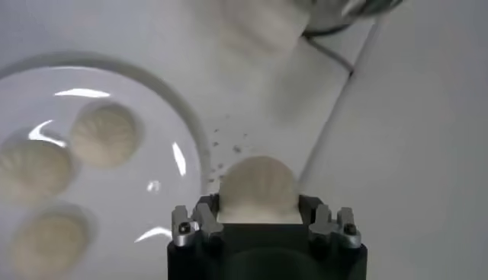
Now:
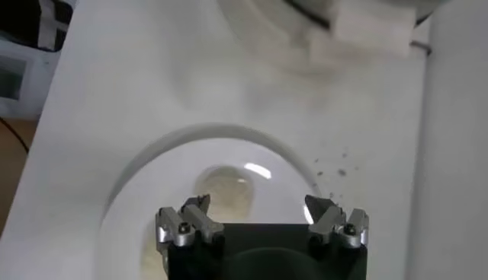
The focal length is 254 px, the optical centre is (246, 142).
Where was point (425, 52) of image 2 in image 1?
[348, 70]
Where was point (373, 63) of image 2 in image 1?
[300, 61]
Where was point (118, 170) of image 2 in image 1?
out of view
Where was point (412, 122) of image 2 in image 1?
[316, 126]
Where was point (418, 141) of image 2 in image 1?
[316, 144]
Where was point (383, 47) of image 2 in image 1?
[270, 31]
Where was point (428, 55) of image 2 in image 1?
[350, 73]
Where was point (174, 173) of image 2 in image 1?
[55, 93]
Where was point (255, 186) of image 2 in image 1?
[145, 134]
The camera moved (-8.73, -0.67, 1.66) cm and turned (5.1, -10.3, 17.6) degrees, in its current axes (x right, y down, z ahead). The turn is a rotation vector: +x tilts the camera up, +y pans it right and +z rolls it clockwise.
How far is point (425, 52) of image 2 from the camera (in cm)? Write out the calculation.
In image 1: (348, 70)
Lens distortion: small
With the camera's turn undone = (348, 70) rotated by (-5.1, 10.3, -17.6) degrees = (375, 53)
Parallax in x = 375 - 425 = -50 px
Pixels from centre = 375 - 246 = 129 px
Depth = (focal length · move right - pixels from centre · move ahead) / parallax = (254 · (-8.73) - 129 · 1.66) / (-50) = (-2217.42 - 214.14) / (-50) = -2431.56 / (-50) = 48.6 cm
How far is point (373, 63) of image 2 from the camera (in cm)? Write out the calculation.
In image 1: (300, 61)
Lens distortion: small
With the camera's turn undone = (300, 61) rotated by (-5.1, 10.3, -17.6) degrees = (322, 62)
Parallax in x = 322 - 373 = -51 px
Pixels from centre = 322 - 246 = 76 px
Depth = (focal length · move right - pixels from centre · move ahead) / parallax = (254 · (-8.73) - 76 · 1.66) / (-51) = (-2217.42 - 126.16) / (-51) = -2343.58 / (-51) = 46.0 cm
